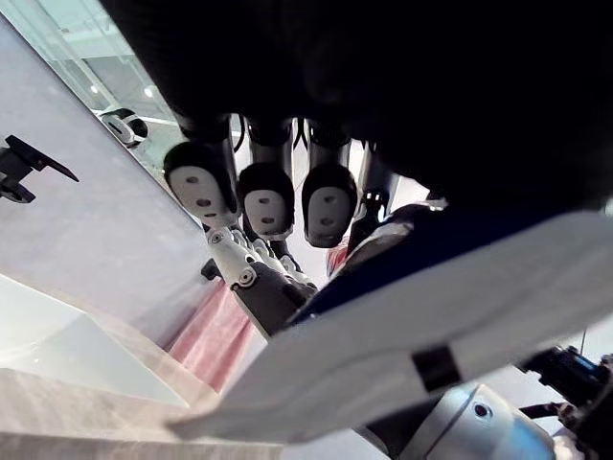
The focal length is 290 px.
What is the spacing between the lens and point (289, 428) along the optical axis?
2.95 inches

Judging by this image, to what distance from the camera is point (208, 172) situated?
0.089 metres

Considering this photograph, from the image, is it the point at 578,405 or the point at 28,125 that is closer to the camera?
the point at 578,405

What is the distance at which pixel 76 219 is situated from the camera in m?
0.536

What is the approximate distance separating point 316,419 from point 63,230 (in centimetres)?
64.8

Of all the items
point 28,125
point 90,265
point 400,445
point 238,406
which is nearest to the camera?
point 238,406

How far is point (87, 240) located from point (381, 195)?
63.6 centimetres

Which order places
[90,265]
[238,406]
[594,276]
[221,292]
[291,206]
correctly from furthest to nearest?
[221,292] → [90,265] → [291,206] → [238,406] → [594,276]

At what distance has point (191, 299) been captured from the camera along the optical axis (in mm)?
826

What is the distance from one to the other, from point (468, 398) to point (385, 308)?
13.4cm

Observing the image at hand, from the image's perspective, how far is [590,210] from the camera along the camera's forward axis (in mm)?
57

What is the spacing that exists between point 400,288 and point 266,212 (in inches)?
2.46

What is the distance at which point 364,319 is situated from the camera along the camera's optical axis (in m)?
0.065

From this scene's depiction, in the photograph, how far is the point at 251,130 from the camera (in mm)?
93

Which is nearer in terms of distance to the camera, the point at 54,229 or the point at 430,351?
the point at 430,351

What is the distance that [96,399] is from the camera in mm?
215

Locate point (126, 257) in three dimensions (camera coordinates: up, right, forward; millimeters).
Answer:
(-36, -416, 638)

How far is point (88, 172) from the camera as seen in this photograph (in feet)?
1.750

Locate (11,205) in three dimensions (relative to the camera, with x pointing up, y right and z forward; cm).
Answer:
(5.8, -48.5, 45.4)

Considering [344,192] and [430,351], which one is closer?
[430,351]

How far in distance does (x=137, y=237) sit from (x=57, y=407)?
1.761 ft

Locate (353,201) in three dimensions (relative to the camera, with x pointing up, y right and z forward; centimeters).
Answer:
(1.3, 1.3, 9.8)

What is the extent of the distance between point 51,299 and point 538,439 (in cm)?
61.2
